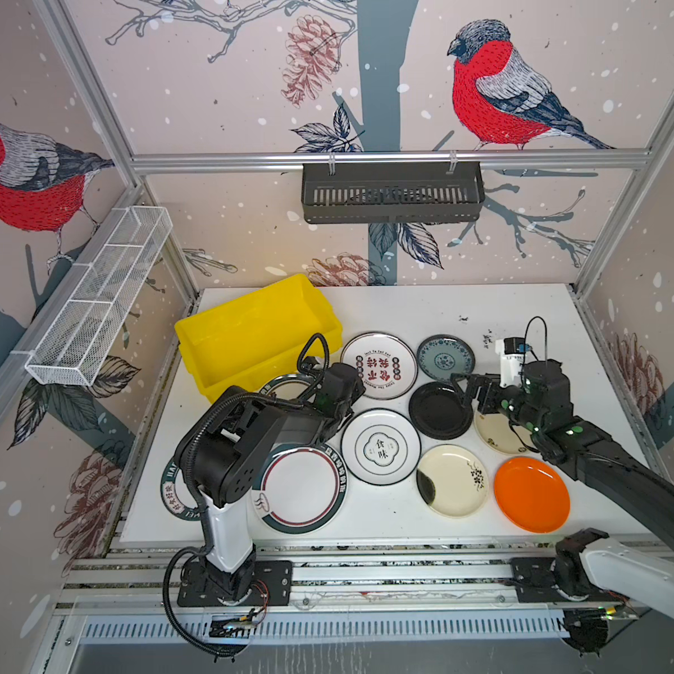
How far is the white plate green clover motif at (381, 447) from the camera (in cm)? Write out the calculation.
Actual size ≈ 18.1 cm
Edges: (340, 447), (422, 447)
Apparent size = 422 - 340 = 82 px
Focal length ≈ 410 px
Depth = focal length · actual size / apparent size = 410 · 18.1 / 82 = 90.5 cm
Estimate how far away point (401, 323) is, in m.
1.168
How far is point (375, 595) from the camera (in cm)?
73.3
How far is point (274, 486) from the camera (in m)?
0.854
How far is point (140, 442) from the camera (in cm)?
98.6
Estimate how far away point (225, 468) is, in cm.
48.8
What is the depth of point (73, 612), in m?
0.723
